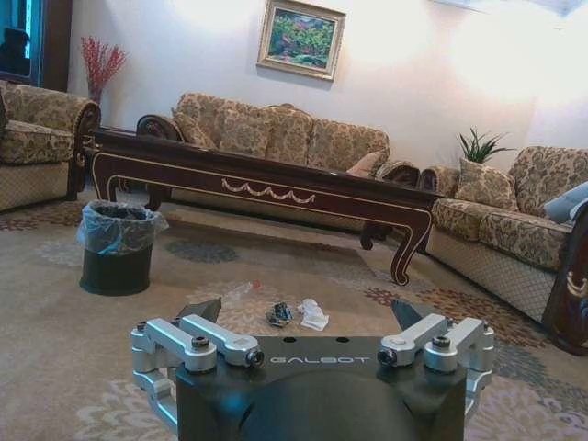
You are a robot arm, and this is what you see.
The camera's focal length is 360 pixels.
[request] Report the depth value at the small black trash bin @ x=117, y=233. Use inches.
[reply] 45.2 in
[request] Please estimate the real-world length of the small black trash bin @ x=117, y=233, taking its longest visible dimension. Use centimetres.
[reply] 33.2 cm
